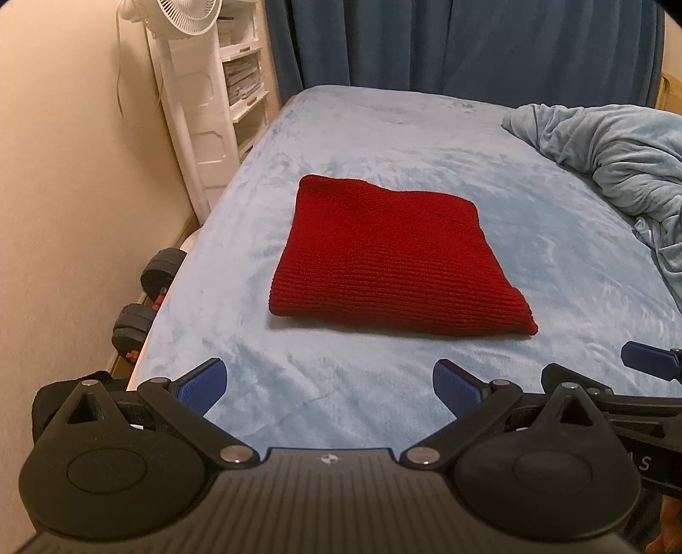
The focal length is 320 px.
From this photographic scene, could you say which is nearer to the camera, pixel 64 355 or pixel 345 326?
pixel 345 326

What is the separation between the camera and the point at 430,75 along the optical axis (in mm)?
1130

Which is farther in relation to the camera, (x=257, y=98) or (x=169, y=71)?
(x=257, y=98)

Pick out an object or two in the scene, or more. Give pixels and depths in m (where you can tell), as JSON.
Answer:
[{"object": "red knit garment", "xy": [394, 260]}, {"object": "pale blue plush bed cover", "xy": [383, 383], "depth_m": 0.317}]

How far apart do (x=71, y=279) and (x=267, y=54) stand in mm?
1201

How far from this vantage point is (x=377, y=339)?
354mm

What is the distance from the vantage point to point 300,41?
105.5 cm

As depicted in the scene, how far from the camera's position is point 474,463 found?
0.179 feet

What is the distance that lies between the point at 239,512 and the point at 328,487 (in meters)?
0.018

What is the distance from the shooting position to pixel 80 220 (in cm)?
63.1

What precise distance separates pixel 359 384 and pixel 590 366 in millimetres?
318

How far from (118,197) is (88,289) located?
293 mm

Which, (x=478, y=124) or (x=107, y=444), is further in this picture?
(x=478, y=124)

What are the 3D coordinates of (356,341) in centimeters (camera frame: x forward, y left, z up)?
(35.3, -2.8, -6.0)

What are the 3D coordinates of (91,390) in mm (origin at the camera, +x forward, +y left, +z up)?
(75, 75, -32)

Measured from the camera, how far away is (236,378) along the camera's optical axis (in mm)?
323

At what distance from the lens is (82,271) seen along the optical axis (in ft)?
2.154

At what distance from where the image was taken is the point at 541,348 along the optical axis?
0.333 metres
